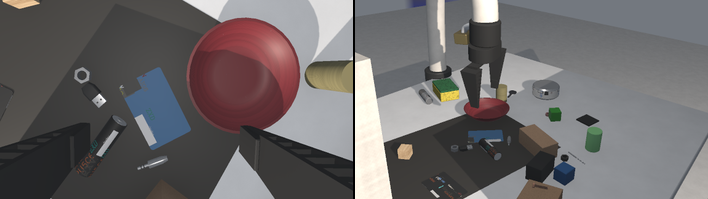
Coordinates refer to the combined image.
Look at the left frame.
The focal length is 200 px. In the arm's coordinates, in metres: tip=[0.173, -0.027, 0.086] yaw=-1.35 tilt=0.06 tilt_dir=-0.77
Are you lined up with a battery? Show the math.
Battery: pixel (101, 146)
Where the gripper would land: (161, 106)
Offset right in the image ≈ -0.065 m
Offset up in the image ≈ -0.041 m
Image right, in the arm's axes = (cos(yaw), sin(yaw)) = (cos(-1.35), sin(-1.35)) = (0.219, -0.976)
Image up, in the arm's axes = (-sin(yaw), cos(yaw)) = (0.976, 0.219)
Move = offset right * image right + offset up * image up = -0.065 * (0.219, -0.976) + (-0.041) * (0.976, 0.219) = (-0.054, 0.054) m
Target = tip + move = (0.173, -0.027) + (-0.054, 0.054) = (0.119, 0.027) m
Distance to move = sqrt((-0.054)^2 + 0.054^2) = 0.076 m
Lined up (within 0.02 m)? 0.076 >= 0.02, so no
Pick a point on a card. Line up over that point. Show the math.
Card: pixel (155, 108)
Where the gripper would land: (161, 106)
Offset right in the image ≈ -0.008 m
Offset up in the image ≈ -0.003 m
Image right, in the arm's axes = (cos(yaw), sin(yaw)) = (cos(-1.35), sin(-1.35)) = (0.219, -0.976)
Image up, in the arm's axes = (-sin(yaw), cos(yaw)) = (0.976, 0.219)
Move = offset right * image right + offset up * image up = -0.008 * (0.219, -0.976) + (-0.003) * (0.976, 0.219) = (-0.005, 0.007) m
Target = tip + move = (0.173, -0.027) + (-0.005, 0.007) = (0.168, -0.020) m
Distance to move = sqrt((-0.005)^2 + 0.007^2) = 0.009 m
Lined up already (within 0.02 m)? 0.009 < 0.02, so yes
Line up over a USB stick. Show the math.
USB stick: pixel (93, 94)
Where the gripper would land: (161, 106)
Offset right in the image ≈ -0.077 m
Offset up in the image ≈ 0.014 m
Image right, in the arm's axes = (cos(yaw), sin(yaw)) = (cos(-1.35), sin(-1.35)) = (0.219, -0.976)
Image up, in the arm's axes = (-sin(yaw), cos(yaw)) = (0.976, 0.219)
Move = offset right * image right + offset up * image up = -0.077 * (0.219, -0.976) + 0.014 * (0.976, 0.219) = (-0.003, 0.078) m
Target = tip + move = (0.173, -0.027) + (-0.003, 0.078) = (0.170, 0.051) m
Distance to move = sqrt((-0.003)^2 + 0.078^2) = 0.078 m
Lined up already (within 0.02 m)? 0.078 >= 0.02, so no
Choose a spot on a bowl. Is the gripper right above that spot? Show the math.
Bowl: pixel (243, 75)
Where the gripper would land: (161, 106)
Offset right in the image ≈ 0.096 m
Offset up in the image ≈ 0.039 m
Image right, in the arm's axes = (cos(yaw), sin(yaw)) = (cos(-1.35), sin(-1.35)) = (0.219, -0.976)
Image up, in the arm's axes = (-sin(yaw), cos(yaw)) = (0.976, 0.219)
Move = offset right * image right + offset up * image up = 0.096 * (0.219, -0.976) + 0.039 * (0.976, 0.219) = (0.059, -0.085) m
Target = tip + move = (0.173, -0.027) + (0.059, -0.085) = (0.232, -0.112) m
Distance to move = sqrt(0.059^2 + (-0.085)^2) = 0.103 m
Lined up (within 0.02 m)? 0.103 >= 0.02, so no
